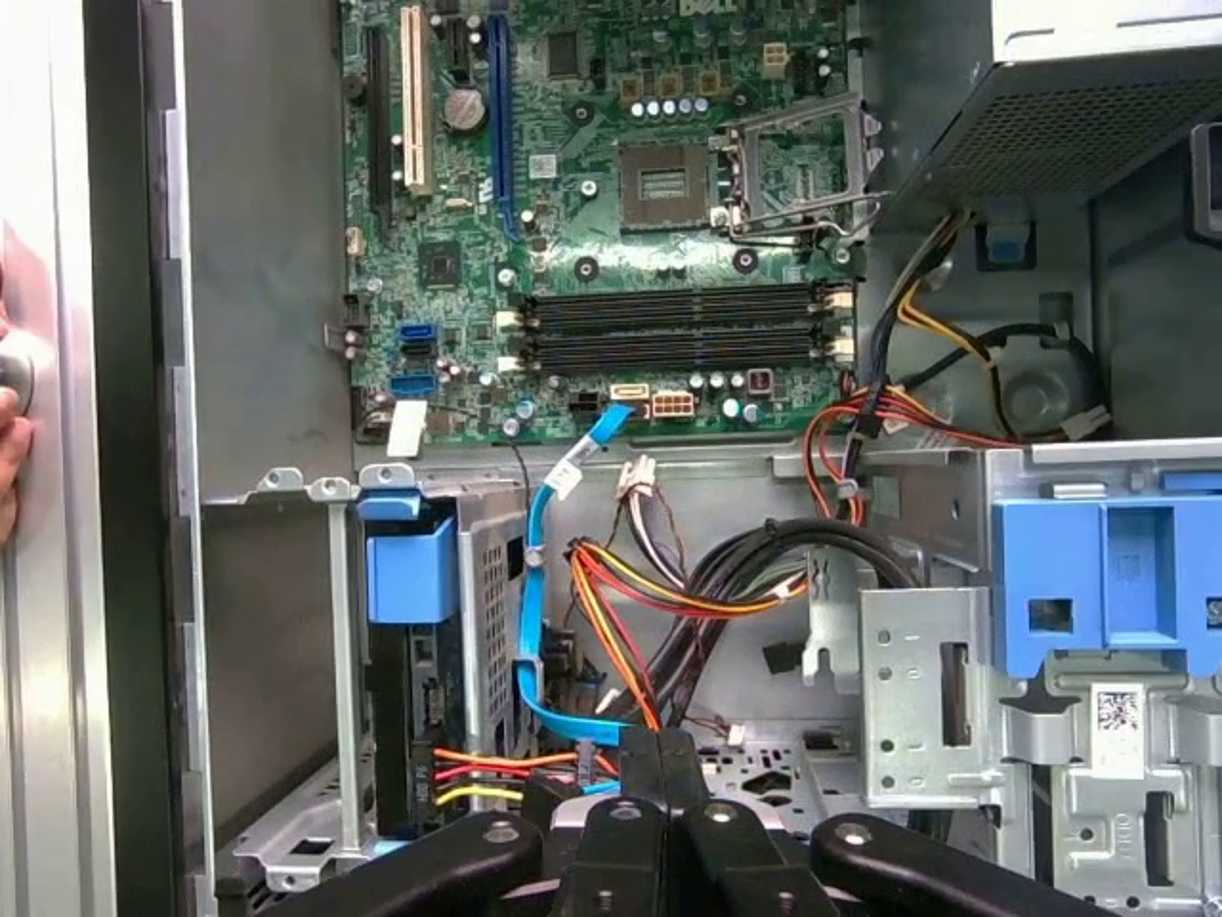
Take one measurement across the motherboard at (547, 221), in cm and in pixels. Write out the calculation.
Physical size ≈ 24.0 cm
Edges: (348, 221), (848, 221)
Size in pixels = 848 − 348 = 500 px
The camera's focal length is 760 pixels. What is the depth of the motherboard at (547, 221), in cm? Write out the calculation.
Distance from the camera = focal length × physical size ÷ size in pixels = 760 × 24.0 ÷ 500 = 36.5 cm
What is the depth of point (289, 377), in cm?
32.6
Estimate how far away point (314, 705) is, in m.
0.33
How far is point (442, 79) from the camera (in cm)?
36.5
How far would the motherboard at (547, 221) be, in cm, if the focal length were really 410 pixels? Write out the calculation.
Distance from the camera = focal length × physical size ÷ size in pixels = 410 × 24.0 ÷ 500 = 19.7 cm
